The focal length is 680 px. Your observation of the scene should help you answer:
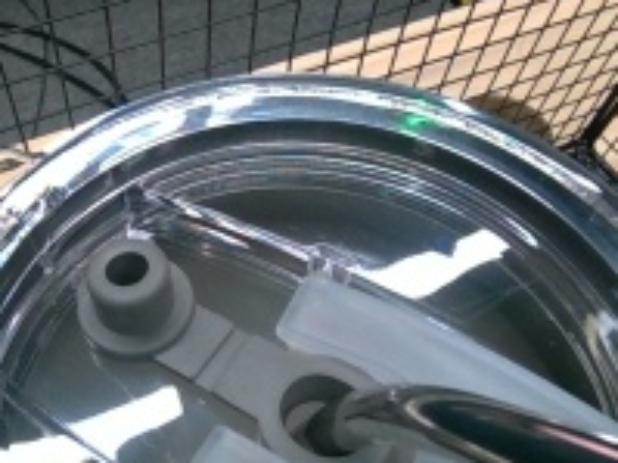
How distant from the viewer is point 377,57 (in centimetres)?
36.9

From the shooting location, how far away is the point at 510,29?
395 mm

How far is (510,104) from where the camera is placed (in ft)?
1.175

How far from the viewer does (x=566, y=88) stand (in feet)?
1.193

